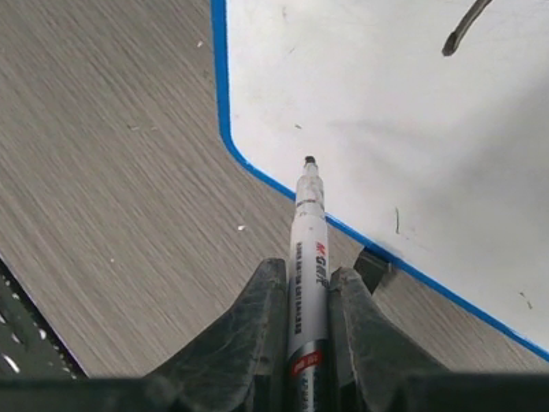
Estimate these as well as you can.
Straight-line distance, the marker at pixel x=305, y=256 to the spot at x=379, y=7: 0.07 meters.
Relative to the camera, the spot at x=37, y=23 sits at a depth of 0.34 meters.
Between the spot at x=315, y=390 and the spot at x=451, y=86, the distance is 0.10 meters.
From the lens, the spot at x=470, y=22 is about 0.15 meters away.
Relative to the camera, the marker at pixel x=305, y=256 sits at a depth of 0.14 meters.
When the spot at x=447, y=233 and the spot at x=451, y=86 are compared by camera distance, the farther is the spot at x=447, y=233.
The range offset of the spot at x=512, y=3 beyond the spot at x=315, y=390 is 0.03 meters.
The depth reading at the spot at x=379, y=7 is 0.16 meters.
